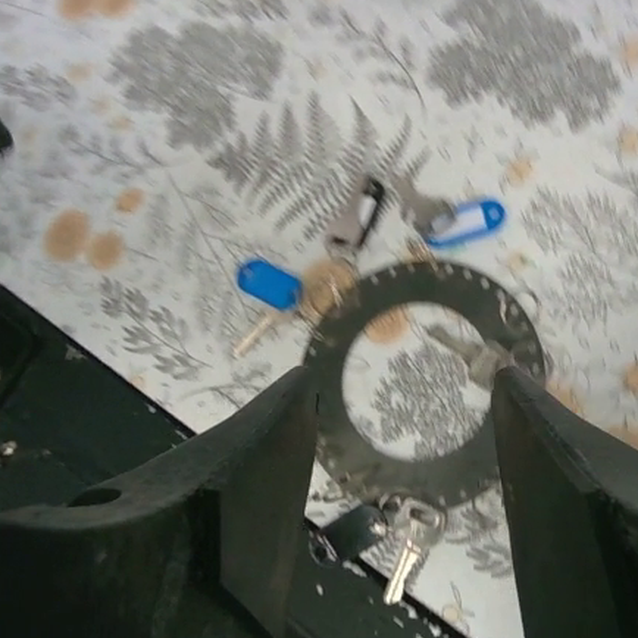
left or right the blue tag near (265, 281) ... left
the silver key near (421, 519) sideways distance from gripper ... right by 8 mm
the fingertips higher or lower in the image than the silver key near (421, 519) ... higher
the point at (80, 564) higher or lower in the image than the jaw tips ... lower
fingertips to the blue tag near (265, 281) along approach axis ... 180 mm
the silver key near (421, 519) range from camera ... 329 mm
